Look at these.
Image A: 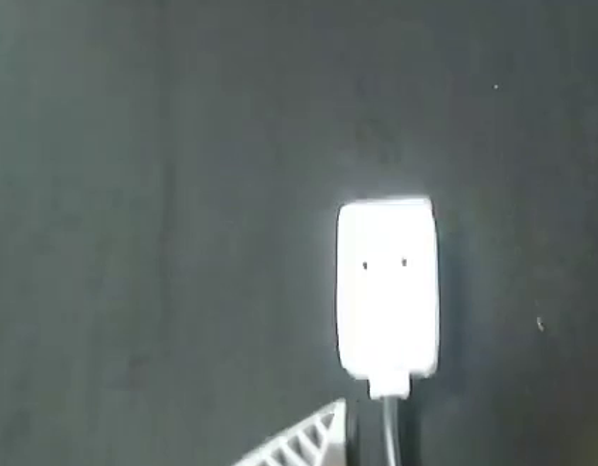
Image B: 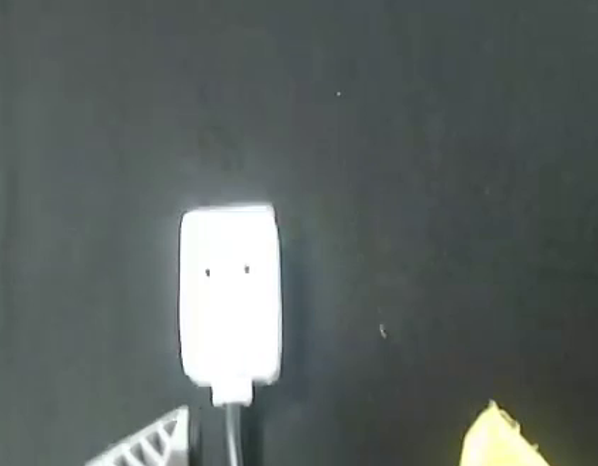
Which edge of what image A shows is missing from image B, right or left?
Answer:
left
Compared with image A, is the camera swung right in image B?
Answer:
yes
